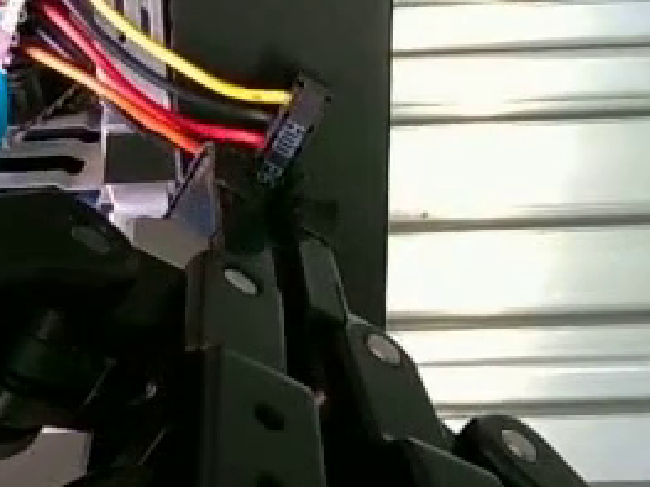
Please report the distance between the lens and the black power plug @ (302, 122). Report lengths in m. Approximately 0.163 m.
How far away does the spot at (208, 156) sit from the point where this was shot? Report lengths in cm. Approximately 16.1 cm.
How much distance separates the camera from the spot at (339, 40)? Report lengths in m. Approximately 0.166 m.
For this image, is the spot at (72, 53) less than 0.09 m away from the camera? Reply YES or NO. NO.
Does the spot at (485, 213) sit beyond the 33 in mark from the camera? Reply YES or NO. NO.
